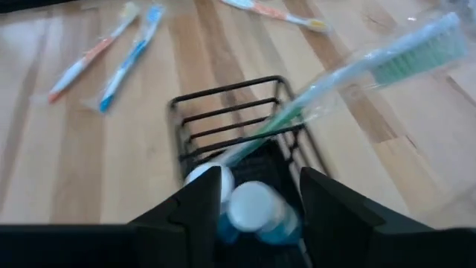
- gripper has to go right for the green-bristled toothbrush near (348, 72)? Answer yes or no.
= yes
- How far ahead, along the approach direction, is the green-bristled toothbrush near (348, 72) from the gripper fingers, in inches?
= 0.4
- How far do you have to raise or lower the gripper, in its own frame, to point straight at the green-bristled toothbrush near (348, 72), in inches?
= up 1.8
